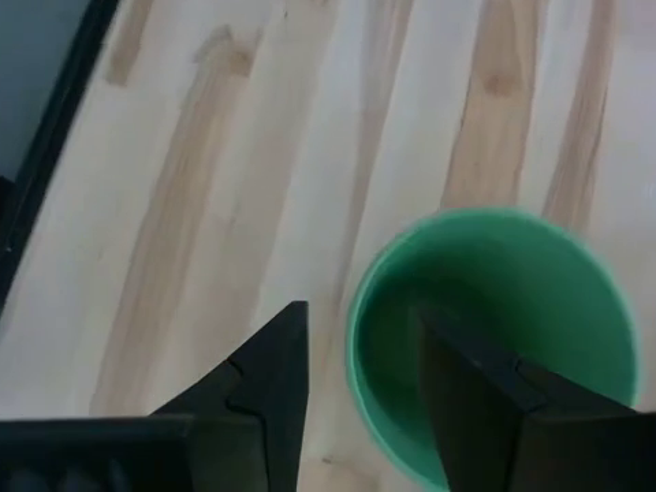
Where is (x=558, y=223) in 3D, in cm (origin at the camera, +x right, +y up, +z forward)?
(13.5, 1.3, 26.0)

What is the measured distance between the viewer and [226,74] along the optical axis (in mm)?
278

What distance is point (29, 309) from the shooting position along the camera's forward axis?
25.0 centimetres

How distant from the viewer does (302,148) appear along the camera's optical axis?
0.884 ft

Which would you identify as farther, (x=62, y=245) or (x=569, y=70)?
(x=569, y=70)

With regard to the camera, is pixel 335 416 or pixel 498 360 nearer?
pixel 498 360

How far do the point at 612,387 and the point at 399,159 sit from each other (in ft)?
0.561

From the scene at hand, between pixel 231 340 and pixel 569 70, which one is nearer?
pixel 231 340

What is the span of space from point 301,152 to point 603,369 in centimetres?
19.2

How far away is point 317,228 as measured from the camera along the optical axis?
0.853 feet

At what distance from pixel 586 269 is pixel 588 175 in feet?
0.521

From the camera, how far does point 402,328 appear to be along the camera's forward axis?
23.8 centimetres

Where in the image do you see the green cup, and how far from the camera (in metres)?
[562,308], 0.152 metres

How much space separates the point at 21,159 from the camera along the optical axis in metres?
0.267

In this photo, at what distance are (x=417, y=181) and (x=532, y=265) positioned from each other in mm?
121

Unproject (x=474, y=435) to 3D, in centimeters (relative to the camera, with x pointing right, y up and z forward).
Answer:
(2.4, -3.1, 7.4)

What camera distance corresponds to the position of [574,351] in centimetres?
15.0

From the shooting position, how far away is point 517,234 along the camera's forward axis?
14.3 centimetres
